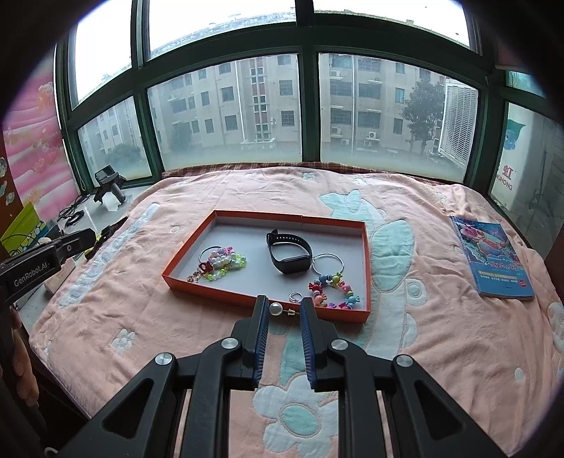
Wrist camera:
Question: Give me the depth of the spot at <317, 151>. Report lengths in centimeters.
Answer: ~62.5 centimeters

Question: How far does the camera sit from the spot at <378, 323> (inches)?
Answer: ~9.7 inches

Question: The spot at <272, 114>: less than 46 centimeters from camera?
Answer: no

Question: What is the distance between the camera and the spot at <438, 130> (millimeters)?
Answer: ~497 millimeters

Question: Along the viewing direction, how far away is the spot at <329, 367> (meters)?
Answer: ~0.071 meters

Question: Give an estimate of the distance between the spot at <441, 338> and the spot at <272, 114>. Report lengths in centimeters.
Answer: ~69.1 centimeters

